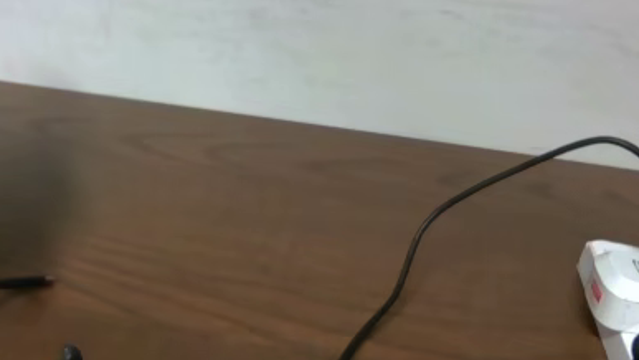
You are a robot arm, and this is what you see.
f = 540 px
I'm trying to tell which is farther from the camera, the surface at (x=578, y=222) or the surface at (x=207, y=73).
The surface at (x=207, y=73).
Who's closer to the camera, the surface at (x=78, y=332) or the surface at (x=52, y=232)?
The surface at (x=78, y=332).
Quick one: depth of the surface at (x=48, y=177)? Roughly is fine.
50cm.
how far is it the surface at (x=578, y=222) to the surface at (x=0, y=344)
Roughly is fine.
45cm.
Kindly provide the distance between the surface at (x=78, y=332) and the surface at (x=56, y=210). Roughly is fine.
16cm.
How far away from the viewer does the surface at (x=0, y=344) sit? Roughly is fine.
32cm.
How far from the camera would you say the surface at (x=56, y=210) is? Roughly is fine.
45cm.
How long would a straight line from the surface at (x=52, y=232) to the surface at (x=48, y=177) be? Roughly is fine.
9cm.
